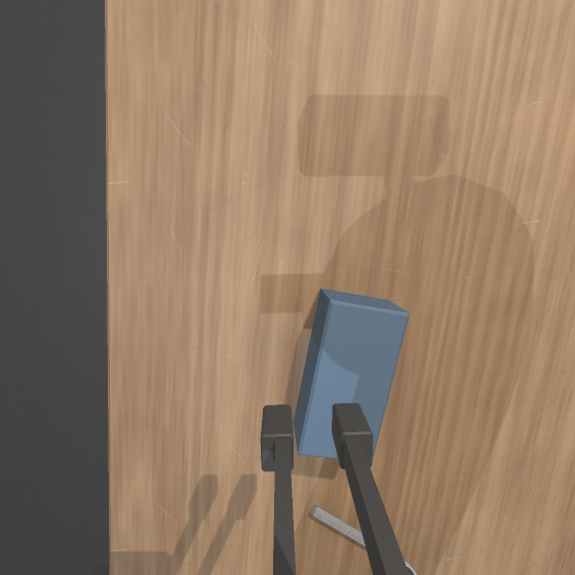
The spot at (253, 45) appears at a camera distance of 0.168 m.
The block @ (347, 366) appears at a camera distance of 0.167 m.
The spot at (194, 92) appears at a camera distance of 0.170 m.
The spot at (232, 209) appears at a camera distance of 0.182 m.
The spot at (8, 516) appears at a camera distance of 1.051 m.
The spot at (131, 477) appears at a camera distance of 0.208 m.
